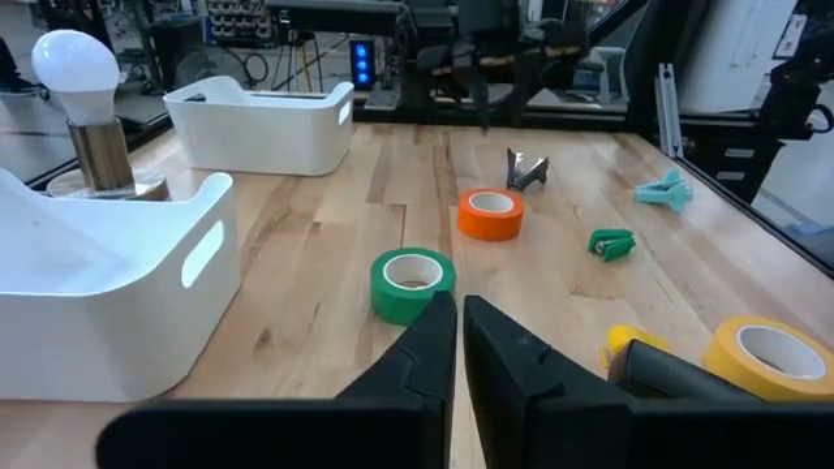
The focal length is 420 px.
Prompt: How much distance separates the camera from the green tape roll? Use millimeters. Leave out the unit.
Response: 320

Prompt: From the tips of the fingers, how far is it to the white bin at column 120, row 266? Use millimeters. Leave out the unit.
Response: 320

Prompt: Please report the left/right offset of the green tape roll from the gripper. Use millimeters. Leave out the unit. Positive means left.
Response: 17

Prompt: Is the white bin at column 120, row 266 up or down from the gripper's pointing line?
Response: down

